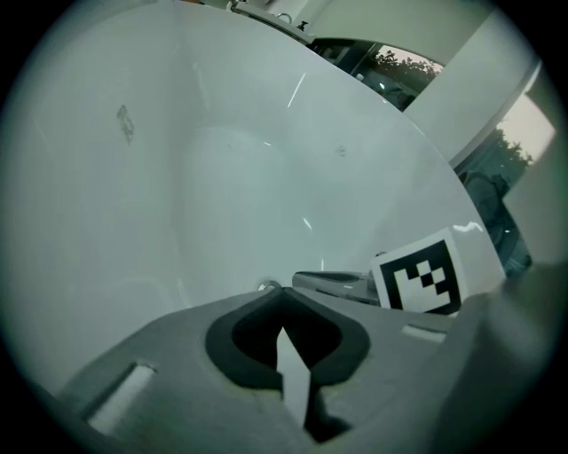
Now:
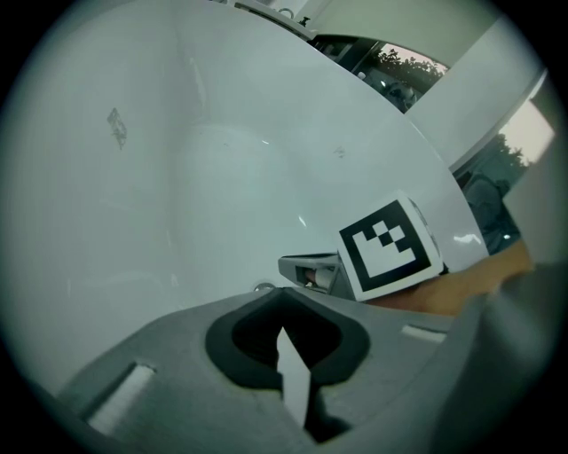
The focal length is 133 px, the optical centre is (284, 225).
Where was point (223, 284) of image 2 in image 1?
[226, 283]
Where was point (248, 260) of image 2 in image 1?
[252, 259]
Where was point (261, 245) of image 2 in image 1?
[264, 244]
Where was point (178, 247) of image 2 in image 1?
[181, 246]
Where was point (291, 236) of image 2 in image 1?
[294, 235]
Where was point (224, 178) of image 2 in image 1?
[228, 179]
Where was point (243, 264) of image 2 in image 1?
[246, 263]
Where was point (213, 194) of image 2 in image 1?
[216, 194]
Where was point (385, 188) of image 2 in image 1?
[387, 186]
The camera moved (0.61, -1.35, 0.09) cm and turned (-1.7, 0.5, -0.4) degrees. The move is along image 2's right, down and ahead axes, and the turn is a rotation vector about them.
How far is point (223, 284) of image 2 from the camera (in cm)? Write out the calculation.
Same point in image 1: (226, 283)
Lens distortion: too large to triangulate
Depth by eye: about 29.1 cm
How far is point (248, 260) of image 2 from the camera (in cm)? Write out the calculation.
Same point in image 1: (252, 259)
Lens distortion: small
With the camera's turn undone = (252, 259) rotated by (1.7, -0.5, 0.4) degrees = (251, 255)
Parallax in y = 255 - 260 = -5 px, too small to triangulate
Depth by eye: about 33.9 cm
